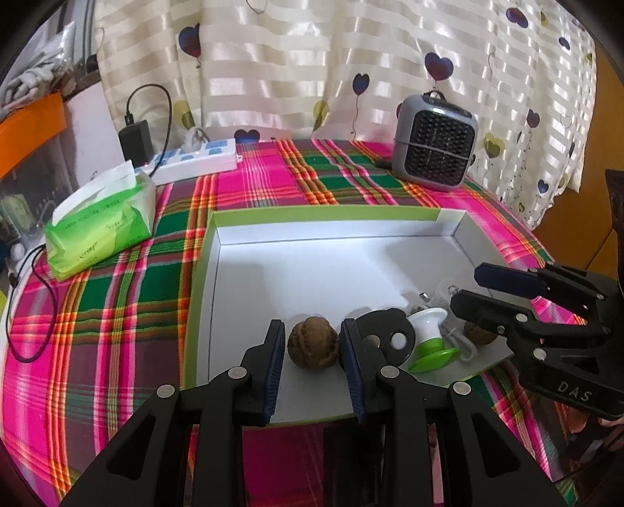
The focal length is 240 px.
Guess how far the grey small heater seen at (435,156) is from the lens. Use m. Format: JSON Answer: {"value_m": 0.279}
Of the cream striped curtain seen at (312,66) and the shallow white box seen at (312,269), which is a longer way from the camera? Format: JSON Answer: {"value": "cream striped curtain"}
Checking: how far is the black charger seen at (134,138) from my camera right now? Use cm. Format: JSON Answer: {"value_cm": 23.9}
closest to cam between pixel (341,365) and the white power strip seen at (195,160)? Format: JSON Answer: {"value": "pixel (341,365)"}
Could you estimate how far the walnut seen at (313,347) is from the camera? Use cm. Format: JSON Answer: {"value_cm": 11.5}
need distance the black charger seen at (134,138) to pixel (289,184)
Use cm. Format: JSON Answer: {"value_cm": 23.7}
